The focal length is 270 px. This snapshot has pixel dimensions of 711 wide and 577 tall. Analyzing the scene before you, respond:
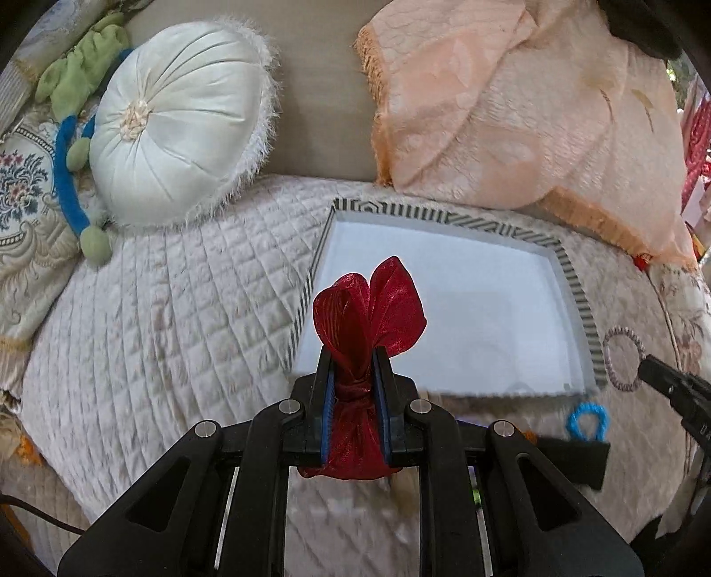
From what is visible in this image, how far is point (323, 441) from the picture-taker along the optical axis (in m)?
0.07

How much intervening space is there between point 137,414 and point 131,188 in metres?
0.32

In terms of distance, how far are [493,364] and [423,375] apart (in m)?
0.08

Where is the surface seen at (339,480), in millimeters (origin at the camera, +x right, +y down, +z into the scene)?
(-10, 148, 176)

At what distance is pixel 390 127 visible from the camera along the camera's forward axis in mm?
325

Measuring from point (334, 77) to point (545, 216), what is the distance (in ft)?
1.40

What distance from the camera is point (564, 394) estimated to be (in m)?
0.18

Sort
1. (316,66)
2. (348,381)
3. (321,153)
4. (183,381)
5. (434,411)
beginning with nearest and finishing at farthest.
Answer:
(434,411), (348,381), (183,381), (316,66), (321,153)

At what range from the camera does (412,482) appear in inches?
6.84

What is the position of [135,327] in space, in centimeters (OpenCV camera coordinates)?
(-25.7, 4.4, 24.9)

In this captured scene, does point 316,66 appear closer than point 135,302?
No

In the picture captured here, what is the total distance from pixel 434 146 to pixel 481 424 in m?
0.36

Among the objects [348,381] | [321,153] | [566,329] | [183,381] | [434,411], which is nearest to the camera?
[434,411]

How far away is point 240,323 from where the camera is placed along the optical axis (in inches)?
10.46

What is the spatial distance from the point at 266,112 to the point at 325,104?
0.11 metres

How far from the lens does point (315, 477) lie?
17.7 centimetres

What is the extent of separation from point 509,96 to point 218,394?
52.4 centimetres

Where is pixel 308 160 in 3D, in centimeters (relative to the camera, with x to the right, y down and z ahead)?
(-7.8, -23.6, 45.0)

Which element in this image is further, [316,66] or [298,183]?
[298,183]

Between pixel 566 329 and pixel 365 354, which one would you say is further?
pixel 566 329

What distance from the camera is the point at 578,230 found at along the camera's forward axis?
1.248 ft

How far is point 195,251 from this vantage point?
325 mm

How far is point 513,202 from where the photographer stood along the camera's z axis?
0.37m
